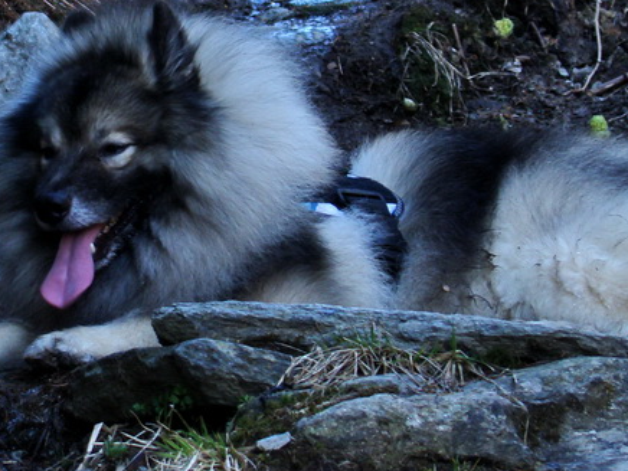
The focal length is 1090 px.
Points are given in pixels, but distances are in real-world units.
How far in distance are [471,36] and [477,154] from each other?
2834 millimetres

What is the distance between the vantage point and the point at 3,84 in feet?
21.0

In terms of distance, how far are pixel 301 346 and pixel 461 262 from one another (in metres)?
1.09

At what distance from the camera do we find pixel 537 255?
4.11 meters

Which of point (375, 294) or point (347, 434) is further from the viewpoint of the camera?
point (375, 294)

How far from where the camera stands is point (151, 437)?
10.2 ft

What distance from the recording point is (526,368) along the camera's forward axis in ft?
10.7

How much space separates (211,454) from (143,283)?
117 cm

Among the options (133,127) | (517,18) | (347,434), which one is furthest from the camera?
(517,18)

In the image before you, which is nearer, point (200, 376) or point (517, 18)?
point (200, 376)

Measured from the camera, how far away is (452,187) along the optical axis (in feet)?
14.2

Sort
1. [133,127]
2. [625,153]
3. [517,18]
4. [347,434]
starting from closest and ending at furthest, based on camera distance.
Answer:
[347,434]
[133,127]
[625,153]
[517,18]

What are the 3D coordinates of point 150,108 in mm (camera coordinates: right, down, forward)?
(-583, -452, 3829)

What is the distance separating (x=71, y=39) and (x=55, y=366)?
1311 mm

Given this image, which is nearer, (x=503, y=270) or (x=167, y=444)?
(x=167, y=444)

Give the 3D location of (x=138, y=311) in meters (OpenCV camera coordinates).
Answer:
(-0.62, 0.27, 3.83)

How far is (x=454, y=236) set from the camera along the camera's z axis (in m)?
4.24

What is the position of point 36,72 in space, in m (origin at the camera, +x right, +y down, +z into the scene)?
(-1.09, -0.64, 4.18)

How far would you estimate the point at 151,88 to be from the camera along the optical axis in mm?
3861

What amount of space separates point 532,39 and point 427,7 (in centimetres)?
72

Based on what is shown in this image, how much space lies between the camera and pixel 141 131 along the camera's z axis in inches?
149

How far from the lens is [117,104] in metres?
3.79

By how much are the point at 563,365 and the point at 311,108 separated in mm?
1576
